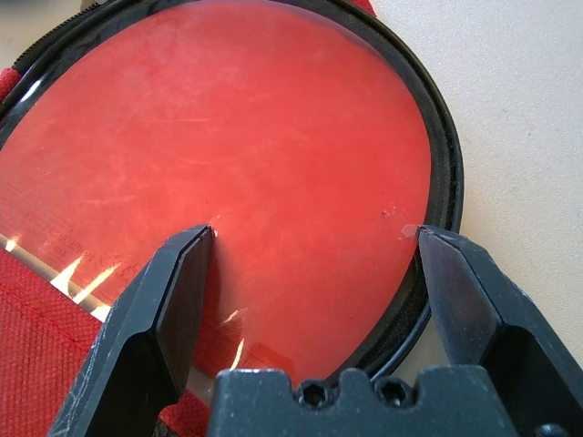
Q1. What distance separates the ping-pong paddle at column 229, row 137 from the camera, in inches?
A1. 5 inches

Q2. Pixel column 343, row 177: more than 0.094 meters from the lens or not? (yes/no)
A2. yes

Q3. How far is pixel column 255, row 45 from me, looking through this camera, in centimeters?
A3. 15 centimeters

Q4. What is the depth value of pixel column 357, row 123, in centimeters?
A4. 14 centimeters

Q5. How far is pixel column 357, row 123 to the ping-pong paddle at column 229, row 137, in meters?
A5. 0.05 meters

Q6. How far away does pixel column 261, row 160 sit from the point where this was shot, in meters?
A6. 0.13 meters

